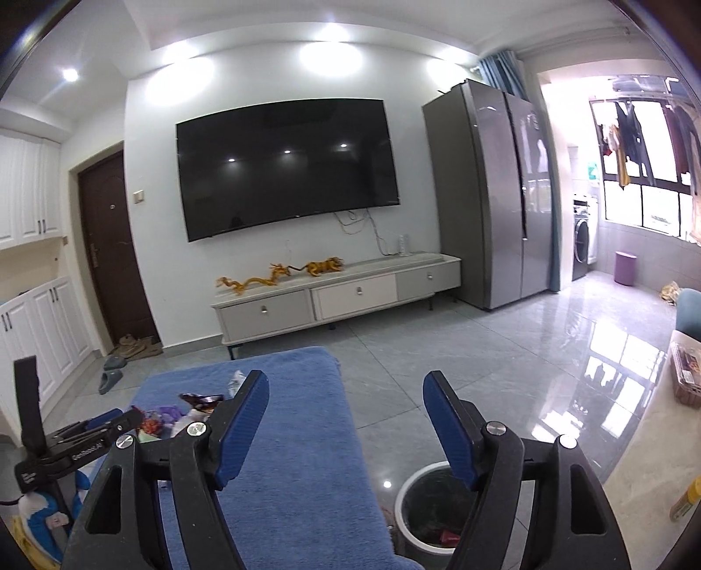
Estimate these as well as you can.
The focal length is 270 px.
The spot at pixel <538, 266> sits 6.2 ft from the camera.
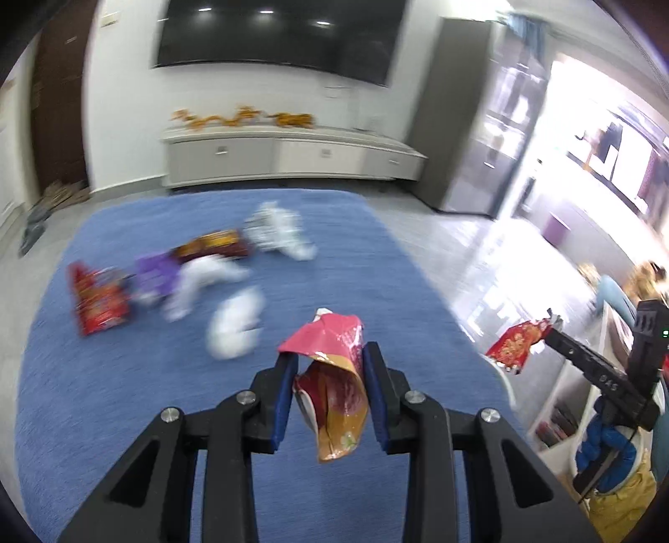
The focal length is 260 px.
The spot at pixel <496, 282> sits 4.5 ft from the camera.
